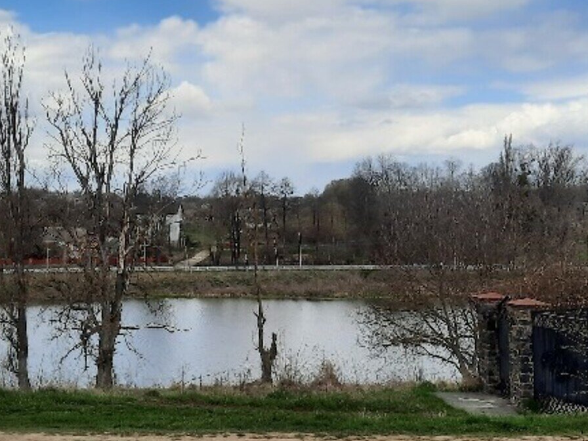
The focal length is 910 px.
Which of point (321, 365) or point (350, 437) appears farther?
point (321, 365)

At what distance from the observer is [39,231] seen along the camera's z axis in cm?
1793

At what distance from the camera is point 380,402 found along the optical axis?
12961 millimetres

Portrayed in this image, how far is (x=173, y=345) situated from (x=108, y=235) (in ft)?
30.5

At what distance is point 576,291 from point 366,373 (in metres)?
5.18

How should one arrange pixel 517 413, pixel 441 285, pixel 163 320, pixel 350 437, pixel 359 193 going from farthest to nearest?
pixel 359 193 > pixel 163 320 > pixel 441 285 > pixel 517 413 > pixel 350 437

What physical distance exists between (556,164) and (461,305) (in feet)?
86.3

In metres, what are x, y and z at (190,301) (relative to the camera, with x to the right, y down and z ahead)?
(-4.84, 3.79, 42.17)

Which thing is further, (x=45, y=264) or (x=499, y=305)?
(x=45, y=264)

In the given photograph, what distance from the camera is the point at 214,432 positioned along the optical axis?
36.8 feet

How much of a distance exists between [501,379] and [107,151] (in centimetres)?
830

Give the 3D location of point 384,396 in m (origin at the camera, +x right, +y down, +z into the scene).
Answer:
(1.30, 2.55, 13.34)

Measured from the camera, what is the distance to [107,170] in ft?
57.1

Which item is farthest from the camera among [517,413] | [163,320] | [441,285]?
[163,320]

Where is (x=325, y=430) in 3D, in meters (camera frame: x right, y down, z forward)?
(0.39, 2.62, 11.44)

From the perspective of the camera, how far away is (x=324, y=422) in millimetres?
11794

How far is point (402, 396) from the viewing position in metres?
13.5

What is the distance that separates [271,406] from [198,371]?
29.6 ft

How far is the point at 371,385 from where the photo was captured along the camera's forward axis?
588 inches

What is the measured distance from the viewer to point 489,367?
1530 centimetres

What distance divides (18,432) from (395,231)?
15084mm

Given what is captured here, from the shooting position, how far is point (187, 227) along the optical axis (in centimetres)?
7340
